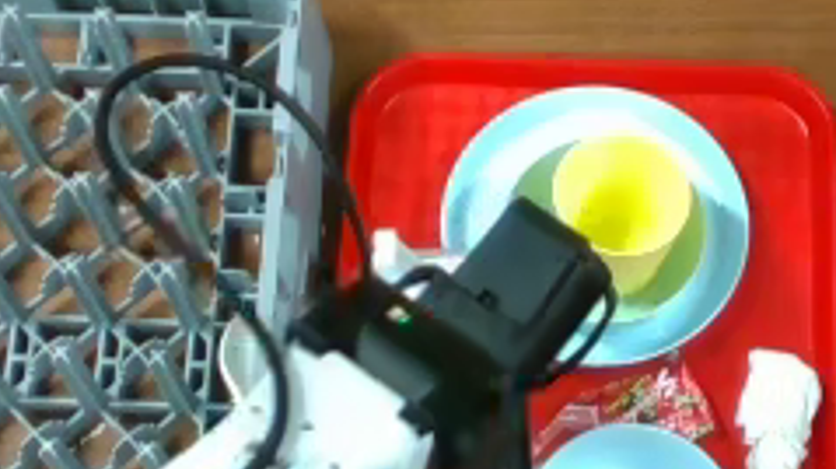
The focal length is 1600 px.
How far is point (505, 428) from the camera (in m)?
0.617
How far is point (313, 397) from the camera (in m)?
0.547
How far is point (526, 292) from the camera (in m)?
0.645
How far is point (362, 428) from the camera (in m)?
0.546
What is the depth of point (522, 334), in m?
0.642
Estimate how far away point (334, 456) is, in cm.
53.4
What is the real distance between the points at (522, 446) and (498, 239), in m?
0.142
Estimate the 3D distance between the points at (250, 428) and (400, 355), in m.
0.070
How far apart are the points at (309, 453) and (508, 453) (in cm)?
24.4
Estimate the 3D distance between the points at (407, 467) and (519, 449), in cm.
21.4
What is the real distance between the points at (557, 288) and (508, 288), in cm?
2.1
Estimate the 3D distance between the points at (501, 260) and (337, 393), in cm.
12.6
